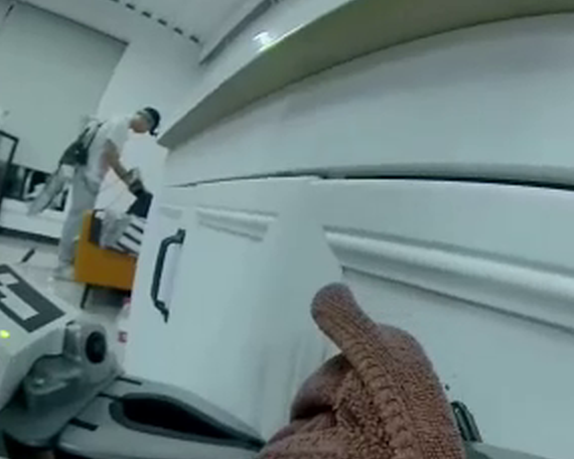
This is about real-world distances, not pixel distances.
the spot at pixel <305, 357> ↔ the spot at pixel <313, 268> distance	2.1 inches
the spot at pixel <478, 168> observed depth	4.4 inches
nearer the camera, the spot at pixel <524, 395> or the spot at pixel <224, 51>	The spot at pixel <524, 395>
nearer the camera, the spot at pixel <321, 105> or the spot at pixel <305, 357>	The spot at pixel <305, 357>
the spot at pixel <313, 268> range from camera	7.3 inches
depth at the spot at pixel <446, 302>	4.4 inches
